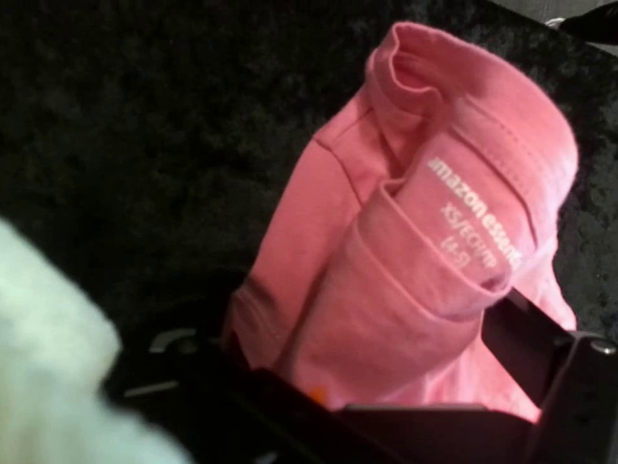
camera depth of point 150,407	0.109 metres
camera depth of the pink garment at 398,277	0.122 metres
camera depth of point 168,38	0.154 metres
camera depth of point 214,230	0.159 metres
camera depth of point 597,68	0.226 metres
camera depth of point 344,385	0.128 metres
